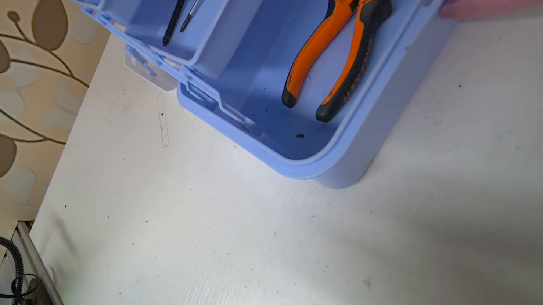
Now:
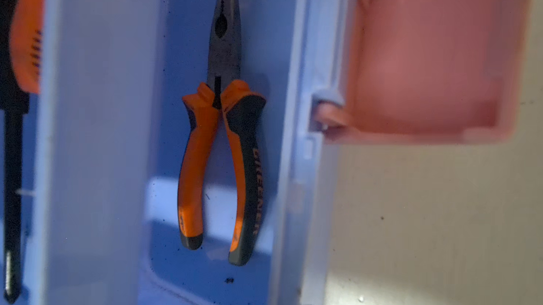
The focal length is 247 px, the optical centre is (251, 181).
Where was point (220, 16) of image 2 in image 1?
out of view
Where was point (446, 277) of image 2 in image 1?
out of view
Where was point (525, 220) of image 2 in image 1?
out of view
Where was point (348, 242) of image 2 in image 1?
[512, 95]
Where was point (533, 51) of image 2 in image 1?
out of view
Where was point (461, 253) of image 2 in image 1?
out of view
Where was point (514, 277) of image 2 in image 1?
out of view
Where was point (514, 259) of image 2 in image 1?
out of view
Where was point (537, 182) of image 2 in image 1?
out of view
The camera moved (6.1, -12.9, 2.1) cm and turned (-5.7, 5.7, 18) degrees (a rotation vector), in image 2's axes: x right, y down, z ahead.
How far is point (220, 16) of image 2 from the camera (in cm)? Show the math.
In image 1: out of view, so can't triangulate
Depth ≈ 14.0 cm
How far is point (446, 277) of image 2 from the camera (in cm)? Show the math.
In image 1: out of view, so can't triangulate
Depth ≈ 10.4 cm
